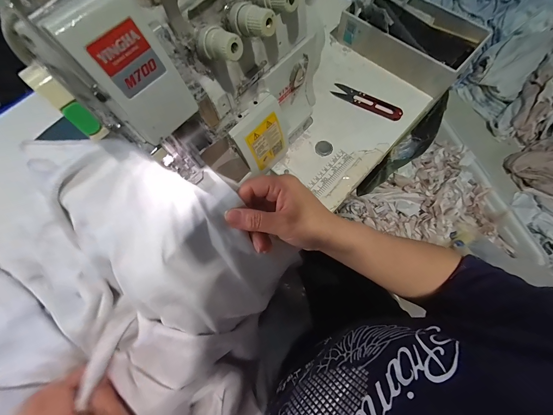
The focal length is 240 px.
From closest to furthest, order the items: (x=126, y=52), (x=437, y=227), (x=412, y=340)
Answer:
(x=126, y=52)
(x=412, y=340)
(x=437, y=227)

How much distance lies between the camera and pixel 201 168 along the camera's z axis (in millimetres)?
247

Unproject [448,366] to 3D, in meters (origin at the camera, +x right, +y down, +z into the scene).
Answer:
(0.143, 0.132, 0.203)

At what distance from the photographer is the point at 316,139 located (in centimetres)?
38.2

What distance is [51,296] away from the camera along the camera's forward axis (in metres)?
0.28

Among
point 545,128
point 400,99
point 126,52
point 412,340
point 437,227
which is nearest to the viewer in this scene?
point 126,52

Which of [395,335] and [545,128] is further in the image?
[545,128]

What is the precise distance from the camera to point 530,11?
4.008ft

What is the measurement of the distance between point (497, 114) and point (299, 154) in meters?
1.48

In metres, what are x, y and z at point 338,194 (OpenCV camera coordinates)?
(0.089, -0.018, 0.352)

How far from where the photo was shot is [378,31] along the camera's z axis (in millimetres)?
386

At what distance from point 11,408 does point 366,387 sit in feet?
1.09

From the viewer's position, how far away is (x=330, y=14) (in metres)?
0.49

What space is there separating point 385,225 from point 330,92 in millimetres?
444

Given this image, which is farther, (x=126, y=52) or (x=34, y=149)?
(x=34, y=149)

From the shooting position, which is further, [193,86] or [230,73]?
[230,73]

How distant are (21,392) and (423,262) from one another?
0.45 metres

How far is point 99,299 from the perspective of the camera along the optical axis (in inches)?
10.69

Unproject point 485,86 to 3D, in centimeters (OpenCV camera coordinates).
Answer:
(110.3, -63.6, 128.5)

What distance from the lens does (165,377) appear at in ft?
0.92

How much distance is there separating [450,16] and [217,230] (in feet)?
1.68

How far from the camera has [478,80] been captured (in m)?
1.30

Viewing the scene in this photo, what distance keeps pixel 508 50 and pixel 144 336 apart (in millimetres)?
1815
